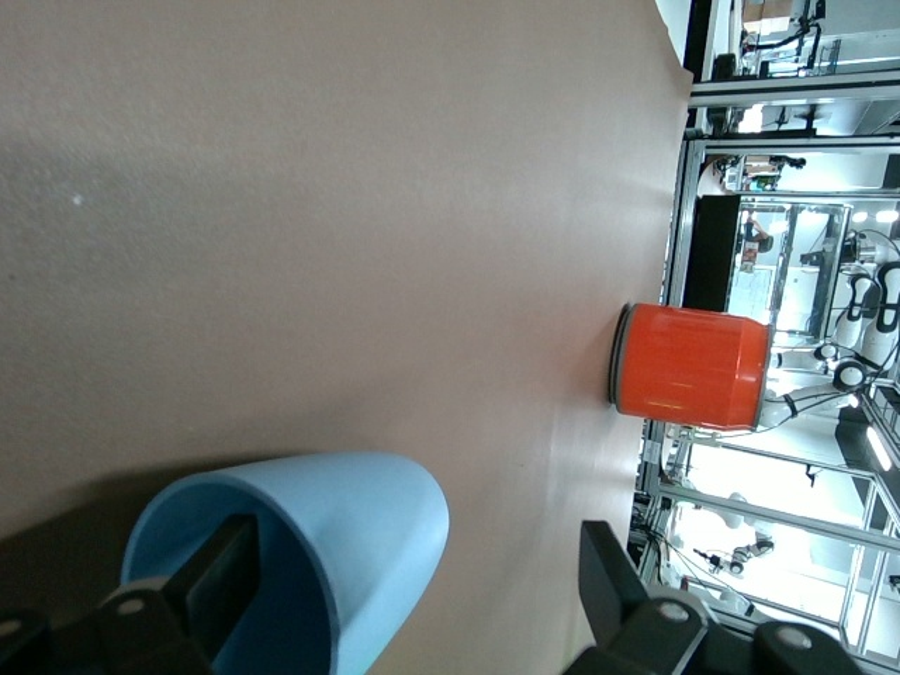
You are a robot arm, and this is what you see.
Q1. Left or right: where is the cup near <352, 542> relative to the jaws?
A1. Left for the cup near <352, 542>.

